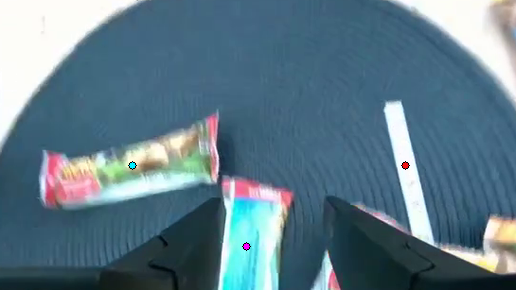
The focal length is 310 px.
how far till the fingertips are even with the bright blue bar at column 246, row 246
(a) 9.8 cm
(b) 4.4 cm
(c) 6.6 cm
(b)
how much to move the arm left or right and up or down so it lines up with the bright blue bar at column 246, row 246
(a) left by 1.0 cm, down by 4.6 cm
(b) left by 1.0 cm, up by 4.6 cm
(a)
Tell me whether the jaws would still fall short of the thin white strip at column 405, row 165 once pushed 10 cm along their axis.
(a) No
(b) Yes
(a)
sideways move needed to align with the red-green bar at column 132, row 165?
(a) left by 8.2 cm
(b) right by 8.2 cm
(a)
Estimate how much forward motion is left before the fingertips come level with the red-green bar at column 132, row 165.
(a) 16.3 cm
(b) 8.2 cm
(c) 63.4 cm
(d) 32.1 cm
(b)
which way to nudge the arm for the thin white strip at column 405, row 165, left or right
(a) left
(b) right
(b)
